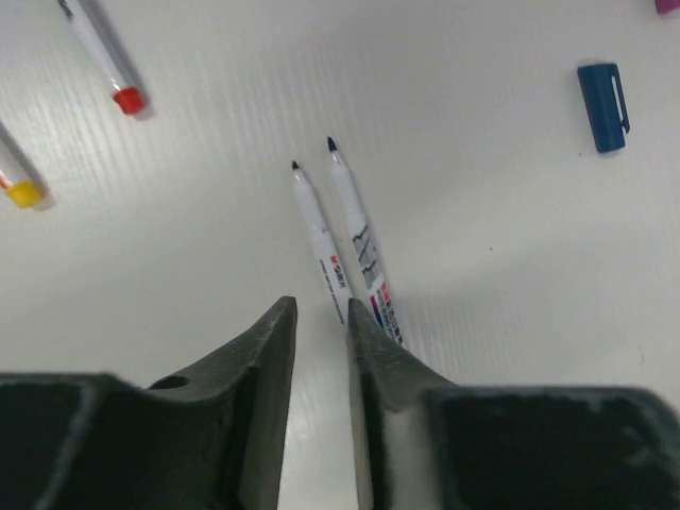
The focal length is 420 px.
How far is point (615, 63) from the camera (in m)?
0.20
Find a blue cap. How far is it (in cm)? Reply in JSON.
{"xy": [596, 77], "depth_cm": 18.7}
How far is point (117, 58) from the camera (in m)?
0.17
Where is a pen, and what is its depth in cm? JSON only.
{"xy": [355, 218], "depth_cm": 18.4}
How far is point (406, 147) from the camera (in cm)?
18.8
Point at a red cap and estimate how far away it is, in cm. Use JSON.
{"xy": [131, 101], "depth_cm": 16.7}
